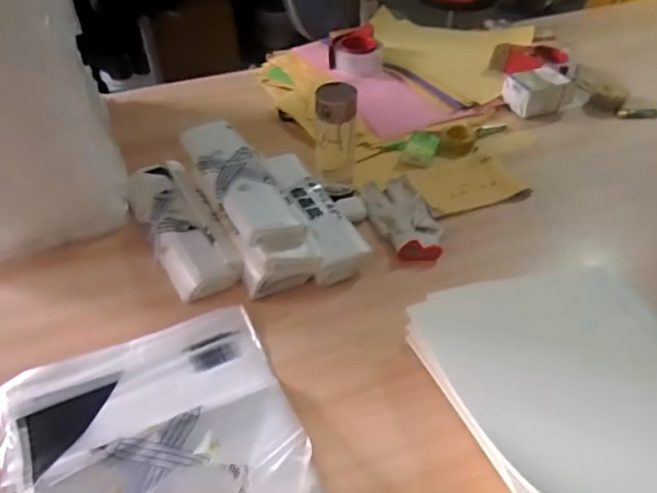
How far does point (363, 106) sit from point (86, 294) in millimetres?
643

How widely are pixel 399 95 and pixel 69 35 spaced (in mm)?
649

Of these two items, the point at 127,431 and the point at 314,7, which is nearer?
the point at 127,431

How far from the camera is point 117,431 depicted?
25.19 inches

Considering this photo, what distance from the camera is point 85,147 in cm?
81.2

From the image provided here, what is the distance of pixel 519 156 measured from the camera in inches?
40.22

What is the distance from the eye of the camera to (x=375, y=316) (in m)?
0.765

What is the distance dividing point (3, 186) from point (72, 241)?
0.124 meters

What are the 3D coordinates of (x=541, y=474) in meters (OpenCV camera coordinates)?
(0.237, 0.254, 0.621)

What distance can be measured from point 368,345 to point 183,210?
1.194ft

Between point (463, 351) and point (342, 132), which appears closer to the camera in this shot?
point (463, 351)

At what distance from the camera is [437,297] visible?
2.345 feet

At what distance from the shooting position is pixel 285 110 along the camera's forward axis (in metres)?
1.167

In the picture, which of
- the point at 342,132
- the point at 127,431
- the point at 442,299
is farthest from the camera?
the point at 342,132

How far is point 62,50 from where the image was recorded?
2.368 feet

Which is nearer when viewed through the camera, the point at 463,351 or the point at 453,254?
the point at 463,351

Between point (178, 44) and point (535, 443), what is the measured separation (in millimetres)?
2143

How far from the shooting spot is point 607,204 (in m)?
0.952

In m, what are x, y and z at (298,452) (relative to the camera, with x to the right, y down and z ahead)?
(-0.030, 0.206, 0.561)

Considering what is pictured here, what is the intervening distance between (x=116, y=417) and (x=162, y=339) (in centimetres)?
12.0

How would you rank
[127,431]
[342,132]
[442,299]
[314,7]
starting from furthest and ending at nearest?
[314,7] → [342,132] → [442,299] → [127,431]

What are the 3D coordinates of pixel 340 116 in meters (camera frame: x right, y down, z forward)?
(0.019, -0.196, 0.845)

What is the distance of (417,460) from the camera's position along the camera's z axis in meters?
0.613
